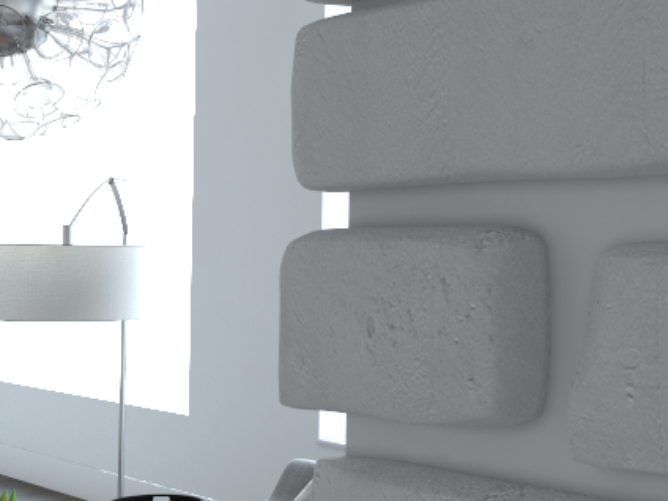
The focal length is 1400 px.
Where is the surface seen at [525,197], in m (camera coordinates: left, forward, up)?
(-0.06, 0.43, 0.02)

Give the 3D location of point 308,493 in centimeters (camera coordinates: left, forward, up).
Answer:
(8, 480, -82)

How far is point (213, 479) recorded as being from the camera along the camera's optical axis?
723 cm

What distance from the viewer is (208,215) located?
731 cm

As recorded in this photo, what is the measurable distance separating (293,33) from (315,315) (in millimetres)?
6315

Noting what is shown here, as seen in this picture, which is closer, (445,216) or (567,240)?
(567,240)

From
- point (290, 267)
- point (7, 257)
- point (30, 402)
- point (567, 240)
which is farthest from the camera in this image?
point (30, 402)

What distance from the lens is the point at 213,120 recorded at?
7283mm

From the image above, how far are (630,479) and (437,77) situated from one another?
0.45 feet

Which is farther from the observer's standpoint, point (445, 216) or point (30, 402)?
point (30, 402)

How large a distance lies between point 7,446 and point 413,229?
9089mm

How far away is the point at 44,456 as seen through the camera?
8.77m

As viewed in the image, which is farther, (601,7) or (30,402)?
(30,402)

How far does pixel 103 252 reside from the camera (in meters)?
3.77

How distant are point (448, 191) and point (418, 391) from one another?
0.23 ft

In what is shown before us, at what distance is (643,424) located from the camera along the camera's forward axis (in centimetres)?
38

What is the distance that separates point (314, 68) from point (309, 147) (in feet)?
0.09

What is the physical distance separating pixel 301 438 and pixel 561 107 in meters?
6.29

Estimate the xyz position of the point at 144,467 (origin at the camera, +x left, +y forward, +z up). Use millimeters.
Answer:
(1026, 7806, -1177)

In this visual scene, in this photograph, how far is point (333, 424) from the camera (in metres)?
6.55

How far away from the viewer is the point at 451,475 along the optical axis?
0.45 meters

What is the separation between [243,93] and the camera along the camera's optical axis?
7055 millimetres

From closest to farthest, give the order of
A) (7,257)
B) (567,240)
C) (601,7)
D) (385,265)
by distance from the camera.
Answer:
1. (601,7)
2. (567,240)
3. (385,265)
4. (7,257)
